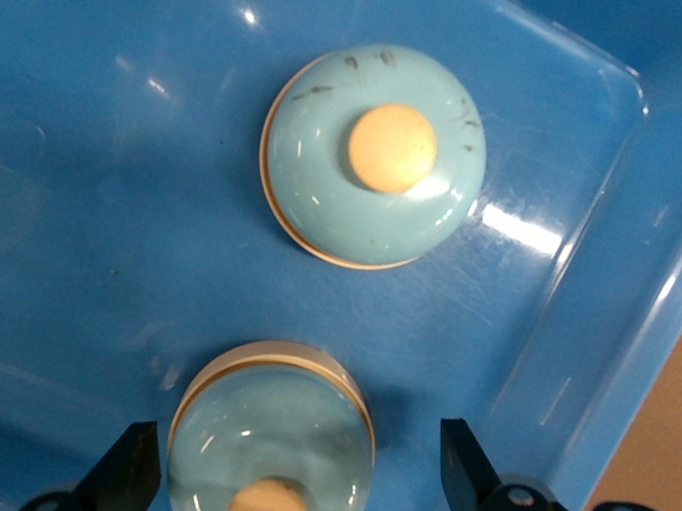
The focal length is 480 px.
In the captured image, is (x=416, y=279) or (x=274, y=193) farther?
(x=416, y=279)

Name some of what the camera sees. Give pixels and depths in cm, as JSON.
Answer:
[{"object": "bell", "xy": [269, 443], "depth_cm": 12.0}]

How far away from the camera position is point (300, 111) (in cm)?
11.5

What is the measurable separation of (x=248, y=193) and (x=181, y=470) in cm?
8.0

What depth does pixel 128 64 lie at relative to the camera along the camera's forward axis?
0.141m

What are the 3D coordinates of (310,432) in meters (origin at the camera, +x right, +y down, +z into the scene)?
(-0.008, 0.046, 0.124)

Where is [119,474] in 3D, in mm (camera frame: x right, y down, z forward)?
(-57, 56, 120)

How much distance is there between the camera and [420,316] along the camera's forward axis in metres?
0.158

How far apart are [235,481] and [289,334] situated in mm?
49

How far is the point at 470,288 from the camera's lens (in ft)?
0.520

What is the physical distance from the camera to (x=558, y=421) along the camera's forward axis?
143 mm

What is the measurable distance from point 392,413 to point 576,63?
0.422ft

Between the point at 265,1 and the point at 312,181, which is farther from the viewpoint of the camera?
the point at 265,1

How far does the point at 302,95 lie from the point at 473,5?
0.236 feet

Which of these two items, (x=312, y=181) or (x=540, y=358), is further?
(x=540, y=358)

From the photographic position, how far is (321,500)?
0.397 ft

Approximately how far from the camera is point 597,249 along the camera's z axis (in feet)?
0.505

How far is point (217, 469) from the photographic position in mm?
119
